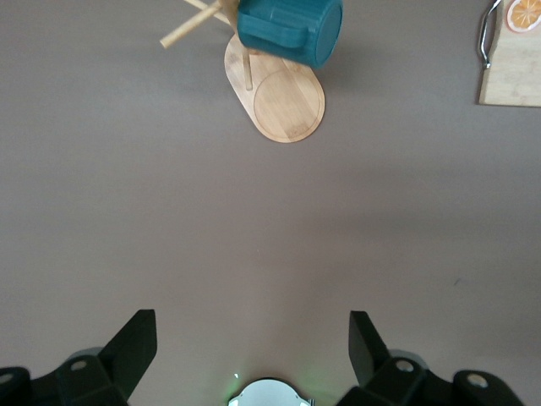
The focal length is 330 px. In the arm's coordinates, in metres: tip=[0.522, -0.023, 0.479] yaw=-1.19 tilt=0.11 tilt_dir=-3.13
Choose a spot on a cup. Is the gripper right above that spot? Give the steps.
Cup: at (292, 30)
Going straight down, the gripper lands at: (278, 190)
Gap right in the image ≈ 0.026 m
Gap up in the image ≈ 0.205 m
Image right, in the arm's axes = (cos(yaw), sin(yaw)) = (cos(-1.19), sin(-1.19)) = (0.372, -0.928)
Image up, in the arm's axes = (-sin(yaw), cos(yaw)) = (0.928, 0.372)
Move = gap right × image right + gap up × image up = 0.026 × (0.372, -0.928) + 0.205 × (0.928, 0.372) = (0.200, 0.052) m
Target = tip + move = (0.522, -0.023) + (0.200, 0.052) = (0.722, 0.029) m
Length of the move = √(0.200² + 0.052²) = 0.207 m
Lined up (within 0.02 m)? 0.207 ≥ 0.02, so no
